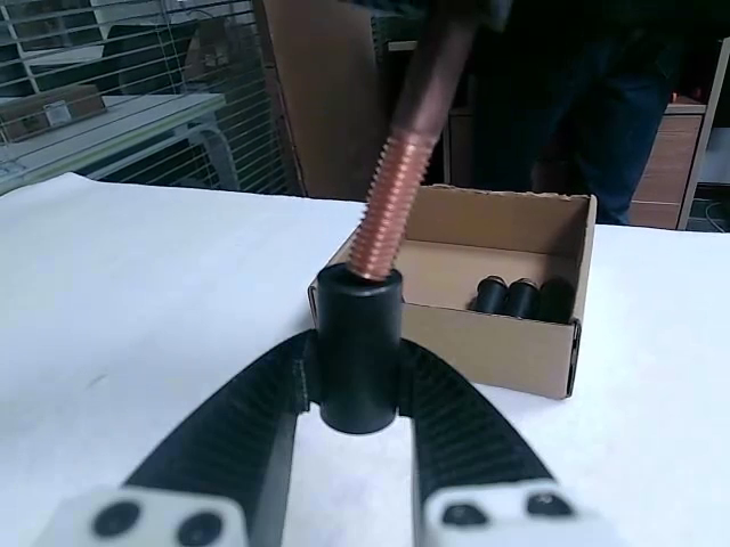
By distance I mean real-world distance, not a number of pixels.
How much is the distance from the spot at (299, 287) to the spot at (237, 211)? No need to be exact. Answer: 0.18 m
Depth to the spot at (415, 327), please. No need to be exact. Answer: 0.29 m
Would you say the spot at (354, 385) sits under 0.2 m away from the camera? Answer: yes
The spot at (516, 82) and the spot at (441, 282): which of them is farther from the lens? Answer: the spot at (516, 82)
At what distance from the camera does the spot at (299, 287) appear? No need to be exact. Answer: 0.40 m
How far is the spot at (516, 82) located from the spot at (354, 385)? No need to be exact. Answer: 0.87 m
